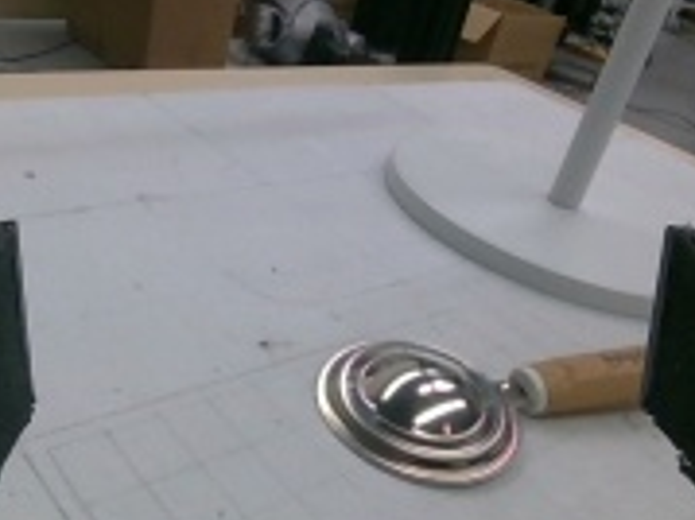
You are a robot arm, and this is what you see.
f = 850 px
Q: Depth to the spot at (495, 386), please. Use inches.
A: ~13.3 in.
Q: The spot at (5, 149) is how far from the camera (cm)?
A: ~40.6 cm.
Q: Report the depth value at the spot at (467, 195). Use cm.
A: ~47.7 cm.
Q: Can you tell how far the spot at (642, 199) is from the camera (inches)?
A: ~21.8 in.
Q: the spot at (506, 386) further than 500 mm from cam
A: No.
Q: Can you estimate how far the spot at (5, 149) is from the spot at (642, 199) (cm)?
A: ~38.6 cm.
